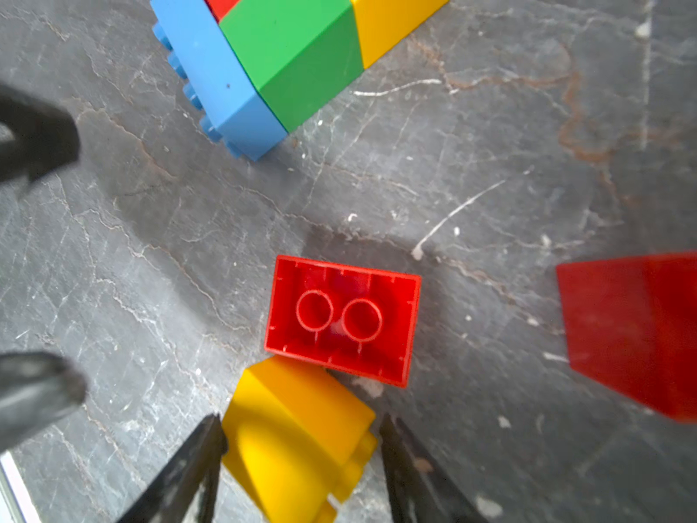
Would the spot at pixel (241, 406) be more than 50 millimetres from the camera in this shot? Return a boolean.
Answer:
True
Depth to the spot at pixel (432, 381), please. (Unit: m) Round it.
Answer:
0.11 metres
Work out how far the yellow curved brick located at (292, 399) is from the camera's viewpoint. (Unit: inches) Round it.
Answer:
4 inches
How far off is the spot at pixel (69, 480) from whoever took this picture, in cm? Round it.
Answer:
14 centimetres
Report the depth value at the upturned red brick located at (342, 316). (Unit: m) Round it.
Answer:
0.10 metres
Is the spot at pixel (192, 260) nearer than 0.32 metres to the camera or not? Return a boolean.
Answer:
True
